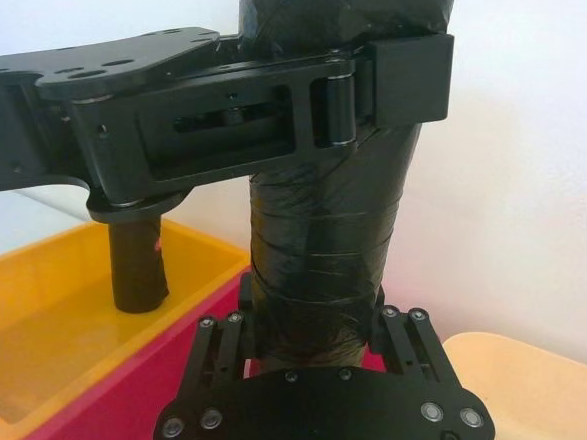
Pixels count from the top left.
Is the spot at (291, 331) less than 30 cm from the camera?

Yep

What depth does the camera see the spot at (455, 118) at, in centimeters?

Somewhere near 30.4 cm.

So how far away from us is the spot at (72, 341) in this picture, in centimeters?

Somewhere near 35.0 cm.

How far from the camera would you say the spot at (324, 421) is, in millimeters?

100 mm, roughly.

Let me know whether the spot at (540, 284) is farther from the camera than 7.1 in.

Yep

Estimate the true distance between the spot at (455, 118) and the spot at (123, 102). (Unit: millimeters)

Roughly 291 mm in a straight line.

